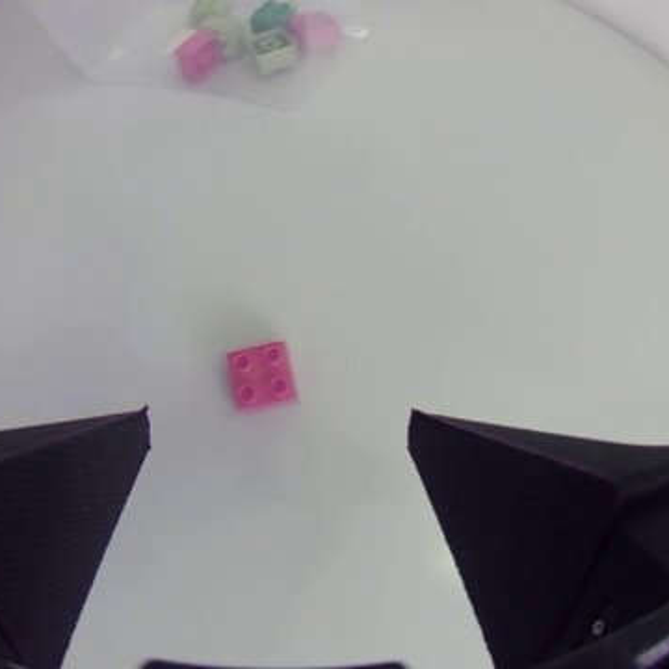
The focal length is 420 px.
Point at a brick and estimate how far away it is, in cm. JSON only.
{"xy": [262, 374], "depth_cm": 21.5}
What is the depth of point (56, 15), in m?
0.24
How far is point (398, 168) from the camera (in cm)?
26.6
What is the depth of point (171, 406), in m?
0.23
